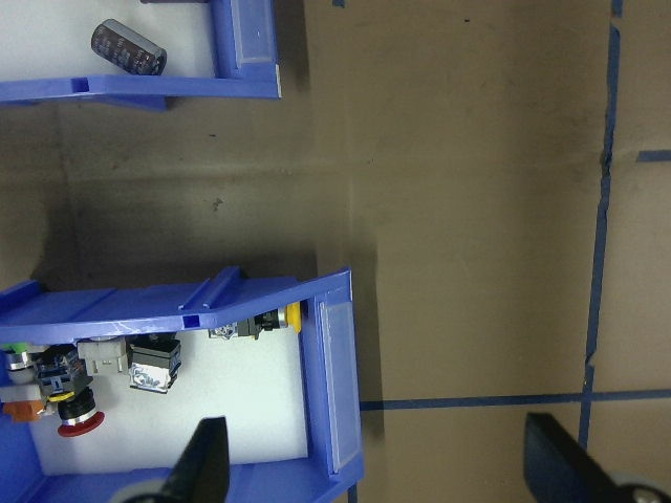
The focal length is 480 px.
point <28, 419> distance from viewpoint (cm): 41.8
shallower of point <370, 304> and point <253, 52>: point <253, 52>
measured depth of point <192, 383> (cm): 44.8
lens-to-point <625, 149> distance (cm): 43.6
